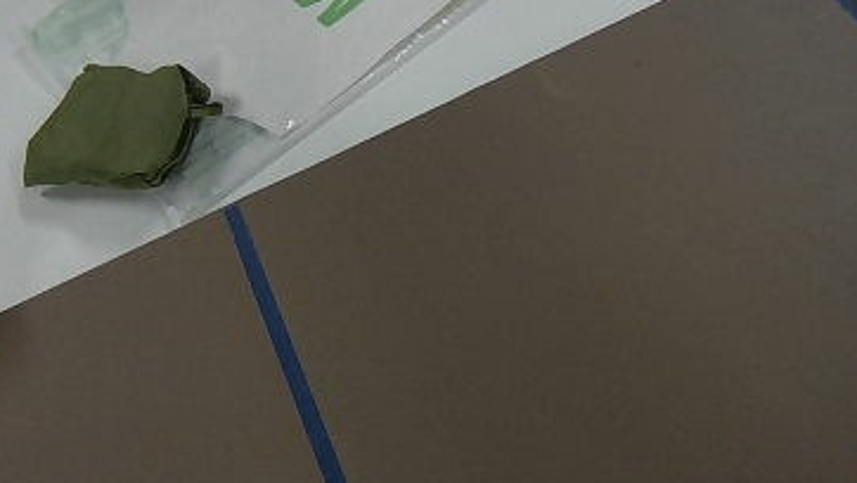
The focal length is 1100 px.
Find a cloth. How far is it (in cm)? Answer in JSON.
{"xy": [124, 124], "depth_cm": 82.9}
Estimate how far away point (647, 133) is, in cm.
65.4
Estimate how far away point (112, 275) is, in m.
0.66
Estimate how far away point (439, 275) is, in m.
0.62
